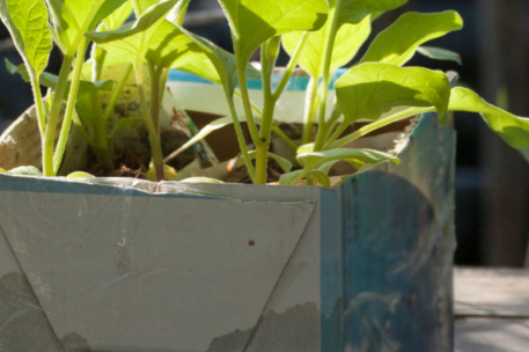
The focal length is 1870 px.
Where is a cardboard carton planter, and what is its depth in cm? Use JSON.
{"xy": [208, 349], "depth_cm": 50.3}
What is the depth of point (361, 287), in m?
0.517
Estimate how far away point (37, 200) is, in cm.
50.3
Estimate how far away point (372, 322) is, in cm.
52.6
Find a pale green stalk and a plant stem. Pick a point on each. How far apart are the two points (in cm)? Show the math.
Pale green stalk: pixel (54, 114), depth ~ 51.7 cm
Plant stem: pixel (68, 108), depth ~ 51.5 cm
Gap across the image ~ 0.4 cm
Depth gap = 51.7 - 51.5 = 0.2 cm
Straight-line distance = sqrt(gap across the image**2 + depth gap**2) = sqrt(0.4**2 + 0.2**2) = 0.4 cm
